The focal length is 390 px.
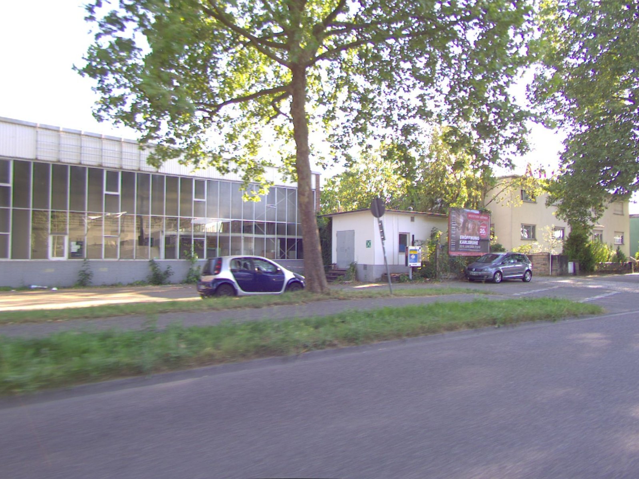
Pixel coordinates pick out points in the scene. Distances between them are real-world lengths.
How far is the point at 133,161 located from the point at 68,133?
11.2 ft

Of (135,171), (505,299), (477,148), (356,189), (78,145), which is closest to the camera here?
(505,299)

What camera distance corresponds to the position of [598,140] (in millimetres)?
22296

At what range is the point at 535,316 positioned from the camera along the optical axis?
878 cm

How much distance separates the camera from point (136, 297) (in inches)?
311

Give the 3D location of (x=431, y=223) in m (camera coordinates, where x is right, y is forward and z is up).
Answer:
(6.64, 23.88, 0.92)

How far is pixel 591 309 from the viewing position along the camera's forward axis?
9979 mm

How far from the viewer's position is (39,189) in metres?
19.7

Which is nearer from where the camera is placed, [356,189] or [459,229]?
[459,229]

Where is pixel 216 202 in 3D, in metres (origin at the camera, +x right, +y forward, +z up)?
(-6.62, 24.93, 2.29)

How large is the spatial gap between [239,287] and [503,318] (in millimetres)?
6007

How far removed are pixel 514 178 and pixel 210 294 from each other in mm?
26628

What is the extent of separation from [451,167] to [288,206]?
14.1 m

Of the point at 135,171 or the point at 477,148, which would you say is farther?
the point at 135,171

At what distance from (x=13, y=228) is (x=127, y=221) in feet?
163

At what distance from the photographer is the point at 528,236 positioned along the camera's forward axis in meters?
36.1

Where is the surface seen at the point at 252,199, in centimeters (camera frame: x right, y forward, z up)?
(-454, 2636, 258)

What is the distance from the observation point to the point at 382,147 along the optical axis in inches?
520

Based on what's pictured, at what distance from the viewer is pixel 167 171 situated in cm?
2324

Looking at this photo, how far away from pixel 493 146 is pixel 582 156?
42.3 feet

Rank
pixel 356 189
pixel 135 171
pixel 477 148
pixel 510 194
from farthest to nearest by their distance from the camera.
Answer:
pixel 356 189 → pixel 510 194 → pixel 135 171 → pixel 477 148

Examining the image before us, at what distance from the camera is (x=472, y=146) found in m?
12.4

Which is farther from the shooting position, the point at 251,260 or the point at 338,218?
the point at 338,218
